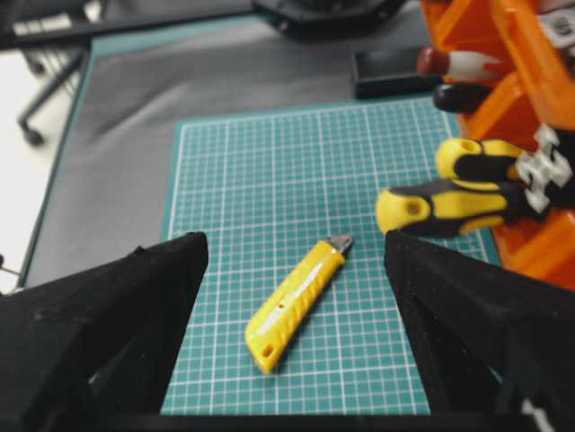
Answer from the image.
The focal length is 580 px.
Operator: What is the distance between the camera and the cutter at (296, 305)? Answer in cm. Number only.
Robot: 45.1
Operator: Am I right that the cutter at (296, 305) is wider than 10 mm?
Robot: yes
